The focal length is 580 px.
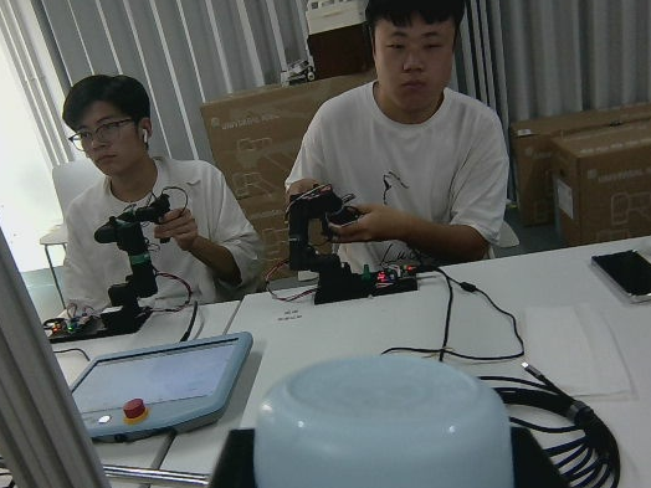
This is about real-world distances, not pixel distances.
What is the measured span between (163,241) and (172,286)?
4.11 inches

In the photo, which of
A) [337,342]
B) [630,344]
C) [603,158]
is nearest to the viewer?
[630,344]

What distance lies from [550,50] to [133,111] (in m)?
2.427

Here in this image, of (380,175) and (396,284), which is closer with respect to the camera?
(396,284)

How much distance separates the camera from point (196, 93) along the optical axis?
3.210 meters

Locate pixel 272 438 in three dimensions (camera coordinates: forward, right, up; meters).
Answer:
(0.121, -0.011, -0.041)

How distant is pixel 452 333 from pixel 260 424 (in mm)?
818

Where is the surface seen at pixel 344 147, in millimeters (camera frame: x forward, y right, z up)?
(1399, 47, 234)

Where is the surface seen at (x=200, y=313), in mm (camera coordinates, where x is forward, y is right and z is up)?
(1168, -251, -140)

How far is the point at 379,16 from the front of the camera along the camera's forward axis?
43.98 inches

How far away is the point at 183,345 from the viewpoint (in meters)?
0.986

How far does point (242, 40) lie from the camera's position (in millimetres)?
3075

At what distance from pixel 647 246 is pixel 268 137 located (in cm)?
207.7

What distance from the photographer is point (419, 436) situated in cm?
11.1

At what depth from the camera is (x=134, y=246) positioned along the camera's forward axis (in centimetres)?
113.6

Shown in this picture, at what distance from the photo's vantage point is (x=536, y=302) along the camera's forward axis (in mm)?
942

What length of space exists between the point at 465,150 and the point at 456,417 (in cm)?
131.6

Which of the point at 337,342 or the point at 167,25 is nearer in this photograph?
the point at 337,342

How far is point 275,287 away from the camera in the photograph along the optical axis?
3.994 feet

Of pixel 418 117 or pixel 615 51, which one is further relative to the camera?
pixel 615 51

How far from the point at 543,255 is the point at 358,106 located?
56.8cm

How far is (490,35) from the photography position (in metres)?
3.008

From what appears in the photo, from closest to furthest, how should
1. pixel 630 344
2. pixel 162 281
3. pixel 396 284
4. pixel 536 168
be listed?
pixel 630 344
pixel 396 284
pixel 162 281
pixel 536 168
